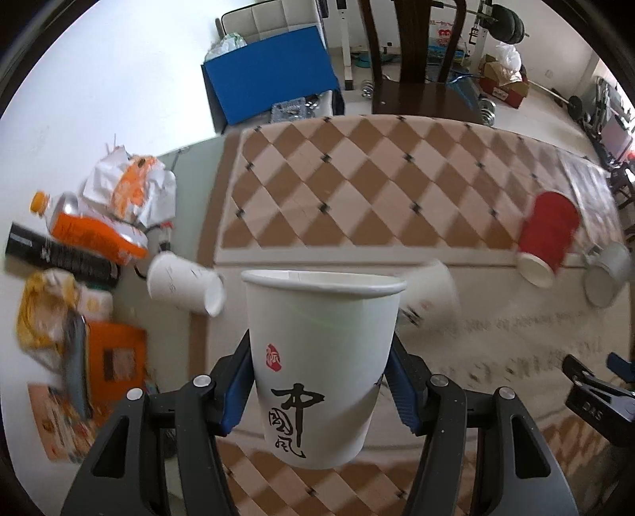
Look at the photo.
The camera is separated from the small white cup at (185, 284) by 25.1cm.
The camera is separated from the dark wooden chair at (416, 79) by 73.5cm.
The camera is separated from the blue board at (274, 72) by 63.0cm.
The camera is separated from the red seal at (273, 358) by 8.1cm.
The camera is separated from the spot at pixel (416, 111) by 71.3cm.
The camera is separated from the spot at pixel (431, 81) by 79.4cm.
